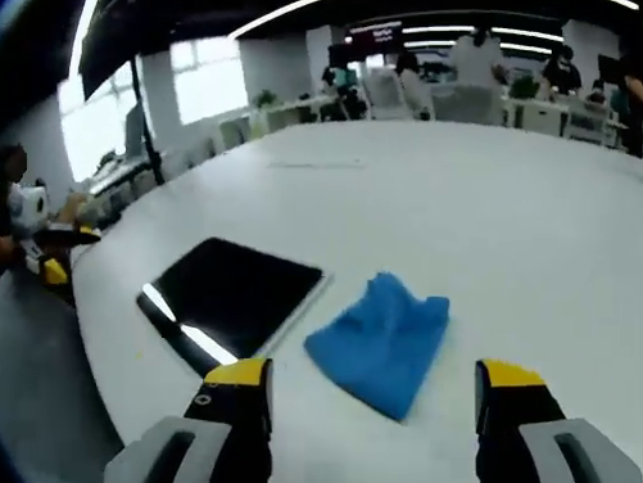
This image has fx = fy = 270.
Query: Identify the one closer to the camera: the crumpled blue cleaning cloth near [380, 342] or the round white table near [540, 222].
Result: Going with the crumpled blue cleaning cloth.
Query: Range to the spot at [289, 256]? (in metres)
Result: Around 0.321 m.
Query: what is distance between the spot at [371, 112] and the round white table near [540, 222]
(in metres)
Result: Just about 2.177 m.
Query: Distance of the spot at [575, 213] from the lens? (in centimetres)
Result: Roughly 26.5 cm.
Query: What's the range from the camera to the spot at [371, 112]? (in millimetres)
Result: Depth: 2142 mm.
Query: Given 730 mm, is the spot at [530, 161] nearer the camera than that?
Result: yes
